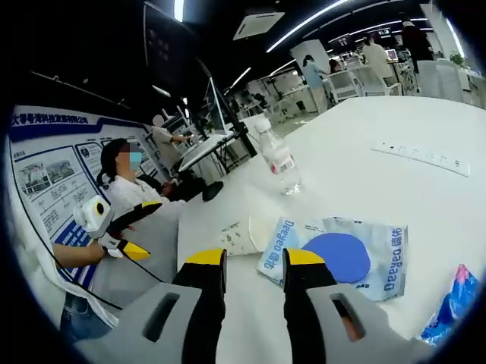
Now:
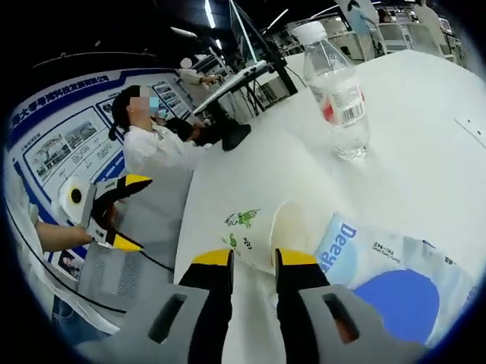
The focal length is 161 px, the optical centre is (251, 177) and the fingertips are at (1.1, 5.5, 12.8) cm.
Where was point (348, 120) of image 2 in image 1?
[284, 171]
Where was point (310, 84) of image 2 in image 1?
[261, 153]
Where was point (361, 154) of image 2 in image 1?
[297, 188]
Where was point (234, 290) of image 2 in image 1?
[227, 289]
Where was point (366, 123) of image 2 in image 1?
[297, 169]
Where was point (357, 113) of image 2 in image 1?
[288, 166]
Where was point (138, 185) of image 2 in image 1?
[150, 208]
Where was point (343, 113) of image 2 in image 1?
[280, 167]
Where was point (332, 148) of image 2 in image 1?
[280, 190]
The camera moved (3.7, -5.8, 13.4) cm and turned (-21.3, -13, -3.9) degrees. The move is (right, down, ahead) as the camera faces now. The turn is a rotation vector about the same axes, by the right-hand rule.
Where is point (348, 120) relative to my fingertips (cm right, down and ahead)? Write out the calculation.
In image 1: (284, 171)
Lens distortion: too large to triangulate
Estimated depth ≈ 14.1 cm
Right of the camera ≈ 10.5 cm
Down from the camera ≈ -6.0 cm
Offset = (right, down, depth) - fingertips = (10.5, -6.0, 14.1) - (1.1, 5.5, 12.8) = (9.4, -11.5, 1.3) cm
Is that point where the fingertips would close? no
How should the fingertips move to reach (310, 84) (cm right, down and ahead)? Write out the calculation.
In image 1: (261, 153)
Lens distortion: too large to triangulate
Estimated depth ≈ 14.7 cm
Right of the camera ≈ 6.5 cm
Down from the camera ≈ -10.2 cm
Offset = (right, down, depth) - fingertips = (6.5, -10.2, 14.7) - (1.1, 5.5, 12.8) = (5.4, -15.7, 1.9) cm
Is that point where the fingertips would close? no
